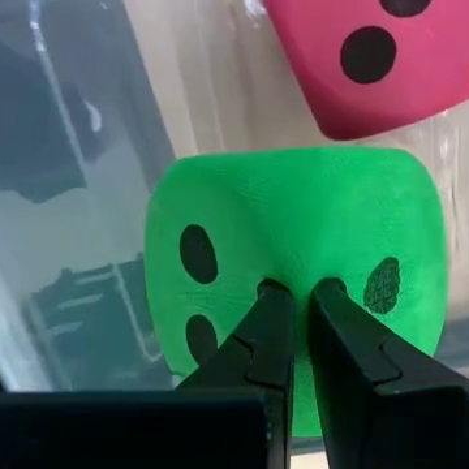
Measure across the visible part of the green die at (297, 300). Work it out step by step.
True size ≈ 7.2 cm
Edge pixels: (289, 149), (305, 436)
Size in pixels = √((305 − 289)² + (436 − 149)²) = 287 px
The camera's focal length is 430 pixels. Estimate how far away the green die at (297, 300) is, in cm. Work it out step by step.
Distance from the camera = focal length × true size ÷ size in pixels = 430 × 7.2 ÷ 287 = 10.8 cm
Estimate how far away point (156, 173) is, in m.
0.24
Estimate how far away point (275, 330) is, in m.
0.08
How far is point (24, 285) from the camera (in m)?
0.28
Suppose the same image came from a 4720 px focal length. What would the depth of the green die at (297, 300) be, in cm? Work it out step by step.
Distance from the camera = focal length × true size ÷ size in pixels = 4720 × 7.2 ÷ 287 = 118.4 cm
